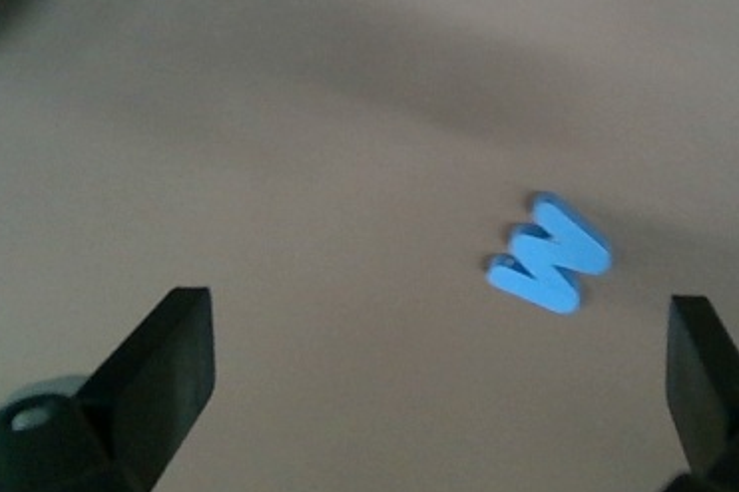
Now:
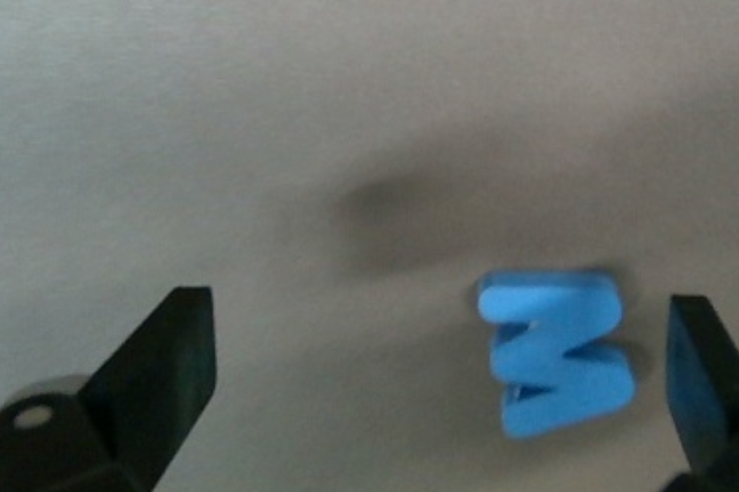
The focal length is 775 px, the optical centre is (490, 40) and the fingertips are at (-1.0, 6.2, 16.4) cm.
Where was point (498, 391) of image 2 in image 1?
[495, 252]
